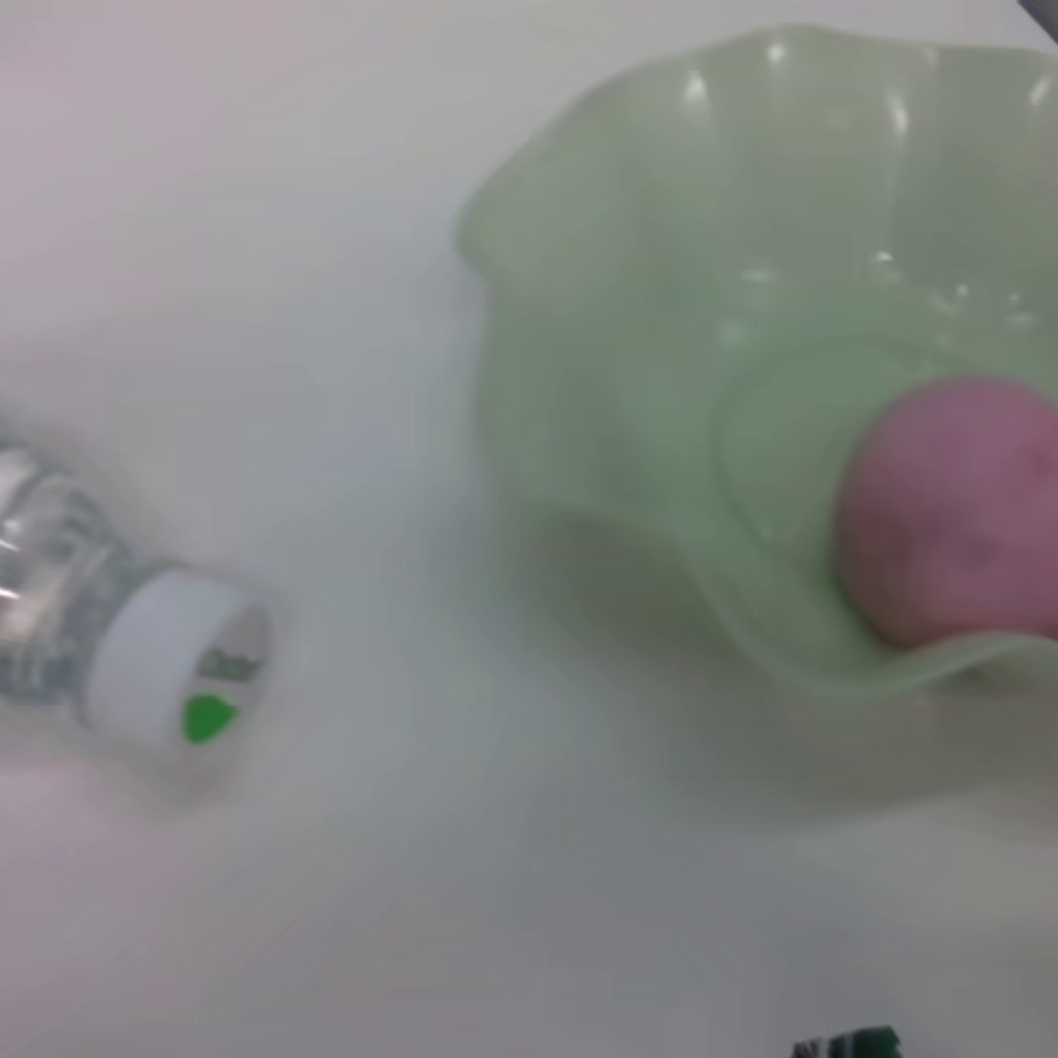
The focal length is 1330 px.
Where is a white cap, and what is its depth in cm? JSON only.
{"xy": [177, 673], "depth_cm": 22.9}
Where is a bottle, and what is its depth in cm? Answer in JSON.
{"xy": [93, 633], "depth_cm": 23.3}
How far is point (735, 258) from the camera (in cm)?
35.8
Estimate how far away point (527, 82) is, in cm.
43.0
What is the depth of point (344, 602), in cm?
29.1
